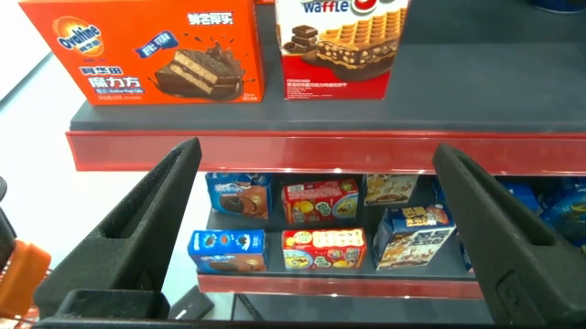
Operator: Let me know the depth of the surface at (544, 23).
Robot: around 38.7 cm
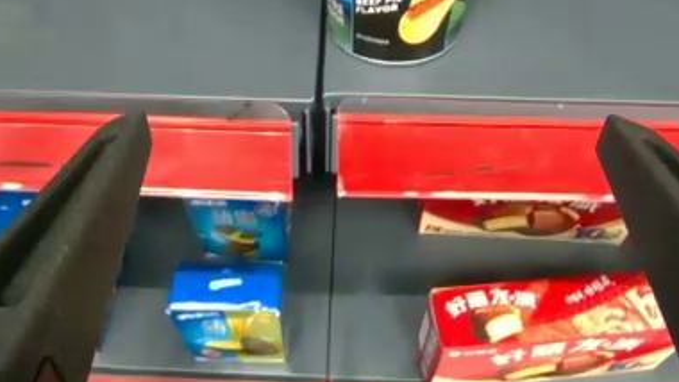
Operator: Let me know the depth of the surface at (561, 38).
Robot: around 29.4 cm
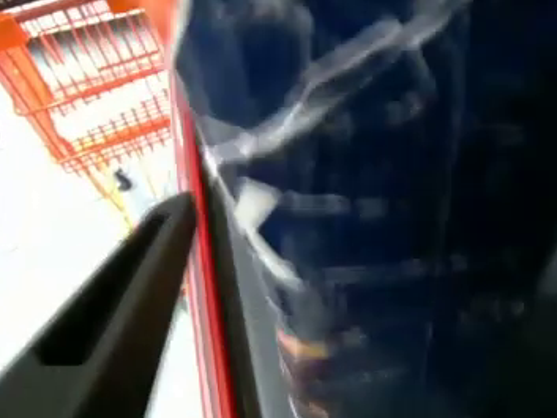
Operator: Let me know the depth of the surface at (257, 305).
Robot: around 20.6 cm
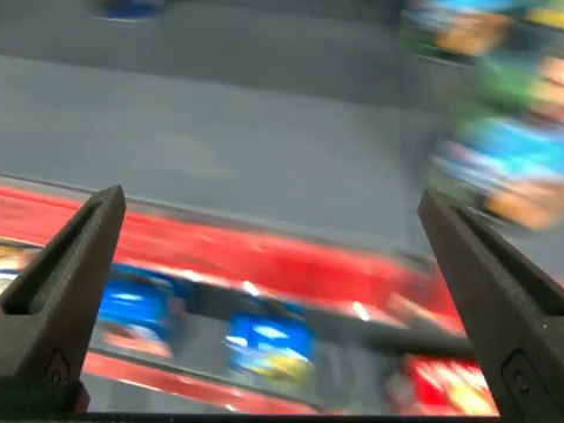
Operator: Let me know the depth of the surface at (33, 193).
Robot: around 25.3 cm
